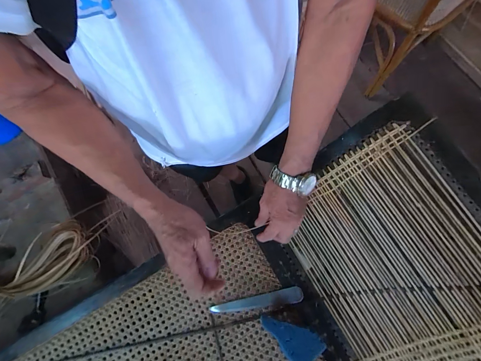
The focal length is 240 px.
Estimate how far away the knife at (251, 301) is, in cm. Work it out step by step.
Opposite edges: (212, 312), (302, 292)
True span parallel to the image plane ≈ 18.5 cm
Span in pixels = sqrt((302 - 212)^2 + (312 - 292)^2) = 92 px
Distance = focal length * true span / span in pixels = 240 * 18.5 / 92 = 48.3 cm
